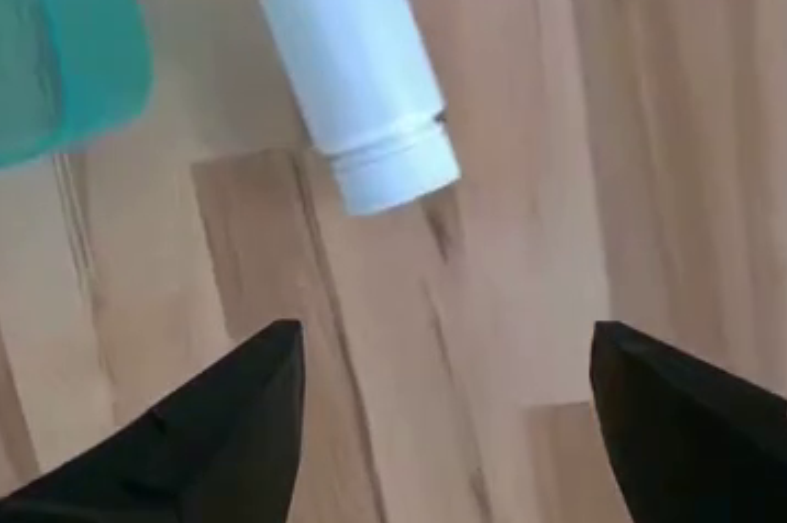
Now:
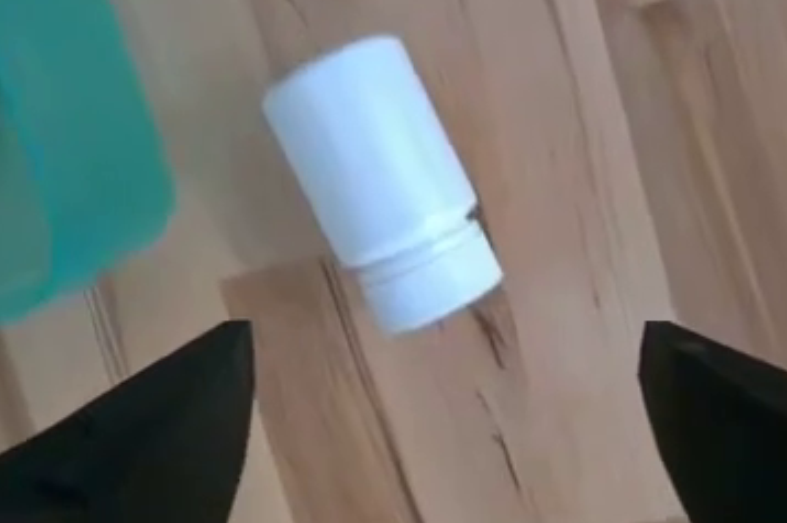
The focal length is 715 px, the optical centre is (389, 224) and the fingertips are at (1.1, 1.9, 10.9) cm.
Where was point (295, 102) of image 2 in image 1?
out of view
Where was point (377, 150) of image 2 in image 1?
[363, 47]
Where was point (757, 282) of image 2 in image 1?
[670, 206]
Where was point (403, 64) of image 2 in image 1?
out of view
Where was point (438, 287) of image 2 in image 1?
[404, 177]
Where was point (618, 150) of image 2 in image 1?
[568, 76]
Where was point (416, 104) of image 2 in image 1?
[400, 11]
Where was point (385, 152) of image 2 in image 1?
[371, 50]
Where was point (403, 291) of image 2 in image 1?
[374, 176]
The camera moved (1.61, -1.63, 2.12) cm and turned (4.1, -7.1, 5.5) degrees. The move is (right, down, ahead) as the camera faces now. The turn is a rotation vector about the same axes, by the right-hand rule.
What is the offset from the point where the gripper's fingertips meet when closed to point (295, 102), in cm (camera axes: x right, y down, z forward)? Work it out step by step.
Match in image 1: out of view, so can't triangulate
Depth ≈ 17.2 cm
Right of the camera = (x − centre x) × depth ÷ focal length = (295 − 389) × 17.2 ÷ 715 = -2.3 cm
Down from the camera = (y − centre y) × depth ÷ focal length = (102 − 224) × 17.2 ÷ 715 = -2.9 cm
From the fingertips = (right, down, depth) − fingertips = (-2.3, -2.9, 17.2) − (1.1, 1.9, 10.9) = (-3.4, -4.8, 6.3) cm
Between the fingers? no
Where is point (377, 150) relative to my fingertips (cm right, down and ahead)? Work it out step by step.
Match in image 1: (363, 47)
Lens distortion: small
Corrected for the turn = (363, 47) rotated by (-4.1, 7.1, -5.5) degrees = (437, 99)
Parallax in x = 437 − 377 = 60 px
Pixels from centre = 437 − 389 = 48 px
Depth = (focal length × move right − pixels from centre × move ahead) ÷ parallax = (715 × 1.61 − 48 × 2.12) ÷ 60 = (1151.15 − 101.76) ÷ 60 = 1049.39 ÷ 60 = 17.5 cm
Right of the camera = (x − centre x) × depth ÷ focal length = (377 − 389) × 17.5 ÷ 715 = -0.3 cm
Down from the camera = (y − centre y) × depth ÷ focal length = (150 − 224) × 17.5 ÷ 715 = -1.8 cm
From the fingertips = (right, down, depth) − fingertips = (-0.3, -1.8, 17.5) − (1.1, 1.9, 10.9) = (-1.4, -3.7, 6.6) cm
Between the fingers? no
